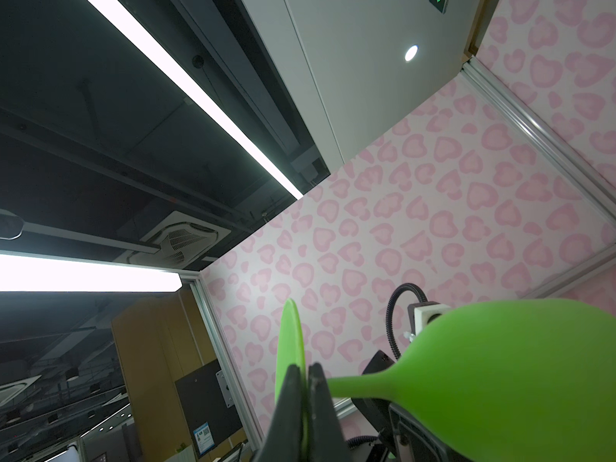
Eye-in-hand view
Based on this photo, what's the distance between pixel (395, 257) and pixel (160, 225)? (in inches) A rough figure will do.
roughly 92 in
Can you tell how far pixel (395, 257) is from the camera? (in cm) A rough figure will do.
roughly 73 cm
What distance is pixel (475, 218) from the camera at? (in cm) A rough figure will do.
roughly 69 cm
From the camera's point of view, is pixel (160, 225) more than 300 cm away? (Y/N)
N
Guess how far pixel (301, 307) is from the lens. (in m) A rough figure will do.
roughly 0.78 m
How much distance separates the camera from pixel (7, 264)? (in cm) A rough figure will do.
roughly 41 cm
